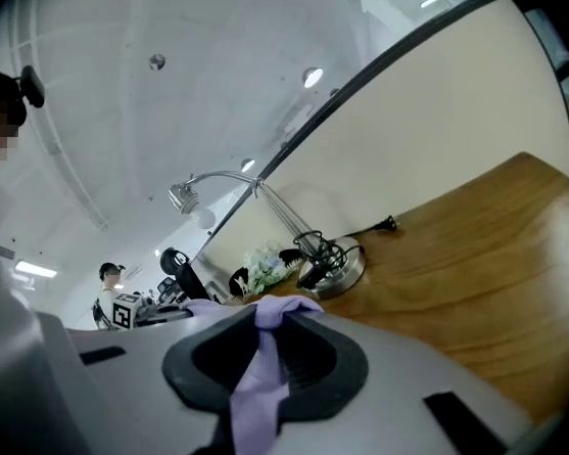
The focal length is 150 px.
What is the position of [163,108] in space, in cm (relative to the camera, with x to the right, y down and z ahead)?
(-213.3, -219.2, 189.0)

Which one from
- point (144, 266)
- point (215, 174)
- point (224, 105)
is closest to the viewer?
point (215, 174)

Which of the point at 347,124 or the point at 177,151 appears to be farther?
the point at 177,151

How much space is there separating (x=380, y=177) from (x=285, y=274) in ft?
1.064

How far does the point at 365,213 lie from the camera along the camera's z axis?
0.333 meters

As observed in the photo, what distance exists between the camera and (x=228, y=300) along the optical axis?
1.992 feet

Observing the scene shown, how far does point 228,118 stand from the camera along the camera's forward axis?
3.326m

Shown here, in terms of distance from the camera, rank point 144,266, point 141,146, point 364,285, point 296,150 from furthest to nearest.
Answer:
point 144,266 → point 141,146 → point 296,150 → point 364,285

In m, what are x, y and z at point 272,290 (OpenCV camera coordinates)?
(-0.034, 0.187, 0.432)

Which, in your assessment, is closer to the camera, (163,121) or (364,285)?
(364,285)

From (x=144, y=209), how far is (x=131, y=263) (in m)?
1.639

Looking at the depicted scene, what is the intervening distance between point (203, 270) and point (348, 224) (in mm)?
1321

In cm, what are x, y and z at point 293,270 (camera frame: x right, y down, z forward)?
(2.7, 12.1, 42.6)

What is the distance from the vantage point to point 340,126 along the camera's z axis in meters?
0.261

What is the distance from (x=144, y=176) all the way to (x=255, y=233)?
3904mm

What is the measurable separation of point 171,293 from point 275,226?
2608mm

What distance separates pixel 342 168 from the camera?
30.6 centimetres

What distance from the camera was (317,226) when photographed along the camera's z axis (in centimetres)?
41.9

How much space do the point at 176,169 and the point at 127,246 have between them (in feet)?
8.054

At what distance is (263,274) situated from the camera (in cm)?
43.5

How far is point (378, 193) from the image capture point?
0.975ft

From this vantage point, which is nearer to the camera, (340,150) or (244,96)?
(340,150)

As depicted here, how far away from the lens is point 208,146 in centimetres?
360.2
